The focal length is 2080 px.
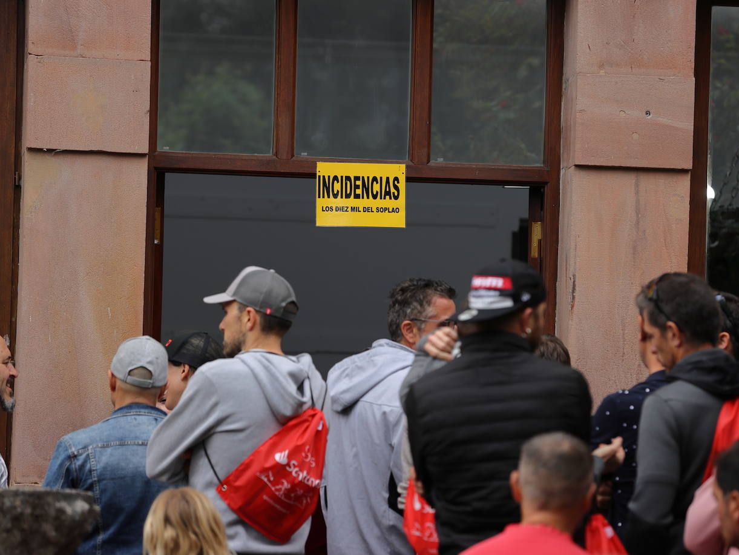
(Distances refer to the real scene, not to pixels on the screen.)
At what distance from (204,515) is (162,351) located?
2.00m

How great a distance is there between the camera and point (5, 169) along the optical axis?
1198cm

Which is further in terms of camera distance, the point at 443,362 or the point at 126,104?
the point at 126,104

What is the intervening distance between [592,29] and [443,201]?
1058cm

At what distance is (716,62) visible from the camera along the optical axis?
12.9 m

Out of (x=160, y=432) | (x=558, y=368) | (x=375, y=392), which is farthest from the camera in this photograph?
(x=375, y=392)

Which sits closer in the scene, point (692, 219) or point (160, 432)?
point (160, 432)

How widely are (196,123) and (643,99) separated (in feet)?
8.62

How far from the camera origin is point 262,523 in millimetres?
7921

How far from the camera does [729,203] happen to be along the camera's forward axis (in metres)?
12.9

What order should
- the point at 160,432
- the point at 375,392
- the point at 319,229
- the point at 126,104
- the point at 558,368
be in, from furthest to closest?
the point at 319,229 → the point at 126,104 → the point at 375,392 → the point at 160,432 → the point at 558,368

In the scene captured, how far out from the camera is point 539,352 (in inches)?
367

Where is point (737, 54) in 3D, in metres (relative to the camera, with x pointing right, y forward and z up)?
(2.30, 13.00, 1.39)

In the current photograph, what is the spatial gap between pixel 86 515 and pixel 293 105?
6053 mm

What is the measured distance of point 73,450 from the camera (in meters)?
8.57

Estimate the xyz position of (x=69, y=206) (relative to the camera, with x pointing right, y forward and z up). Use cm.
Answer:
(-165, 1148, 39)

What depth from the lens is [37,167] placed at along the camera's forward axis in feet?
37.6

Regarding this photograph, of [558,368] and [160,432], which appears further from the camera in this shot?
[160,432]

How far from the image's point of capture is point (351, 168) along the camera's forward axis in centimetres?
1236

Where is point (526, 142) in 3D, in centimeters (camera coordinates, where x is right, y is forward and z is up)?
(96, 1270, 82)

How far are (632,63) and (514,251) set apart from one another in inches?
408

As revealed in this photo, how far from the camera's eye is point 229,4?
12507 mm

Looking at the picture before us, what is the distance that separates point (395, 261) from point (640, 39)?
11.5 metres
